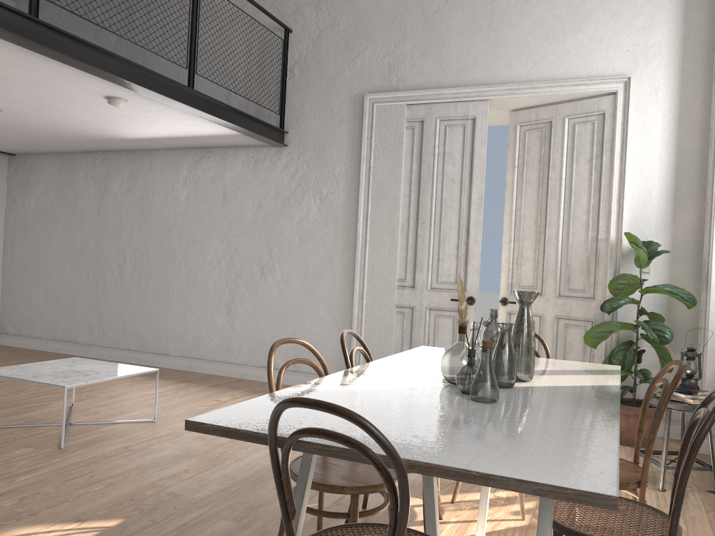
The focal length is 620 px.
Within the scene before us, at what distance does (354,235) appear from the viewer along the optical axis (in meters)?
6.09

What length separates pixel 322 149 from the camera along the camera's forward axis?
20.5ft

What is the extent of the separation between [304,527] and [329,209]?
3782mm

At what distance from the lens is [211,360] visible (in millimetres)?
6734

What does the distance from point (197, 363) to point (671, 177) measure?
496 centimetres

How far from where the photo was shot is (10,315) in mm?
7968

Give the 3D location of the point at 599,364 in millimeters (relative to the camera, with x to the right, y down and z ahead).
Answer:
(1287, 486, 3294)

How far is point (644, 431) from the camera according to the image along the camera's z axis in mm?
4584

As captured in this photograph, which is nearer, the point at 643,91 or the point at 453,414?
the point at 453,414

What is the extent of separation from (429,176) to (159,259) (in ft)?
10.7

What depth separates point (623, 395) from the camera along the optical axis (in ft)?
15.1

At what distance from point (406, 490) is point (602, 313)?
4317 millimetres

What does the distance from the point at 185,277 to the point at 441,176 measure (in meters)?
3.07

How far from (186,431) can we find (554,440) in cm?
330

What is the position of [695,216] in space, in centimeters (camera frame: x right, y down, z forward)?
(269, -46, 493)

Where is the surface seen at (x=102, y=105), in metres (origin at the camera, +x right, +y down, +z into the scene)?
(-2.11, -1.39, 5.13)

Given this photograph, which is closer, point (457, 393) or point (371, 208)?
point (457, 393)

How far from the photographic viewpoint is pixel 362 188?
19.8 ft

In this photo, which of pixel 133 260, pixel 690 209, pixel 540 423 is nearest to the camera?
pixel 540 423

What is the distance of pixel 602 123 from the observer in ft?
17.3

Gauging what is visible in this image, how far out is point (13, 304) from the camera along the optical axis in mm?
7949

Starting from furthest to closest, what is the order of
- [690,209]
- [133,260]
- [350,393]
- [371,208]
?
[133,260] → [371,208] → [690,209] → [350,393]

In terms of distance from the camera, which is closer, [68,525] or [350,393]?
[350,393]
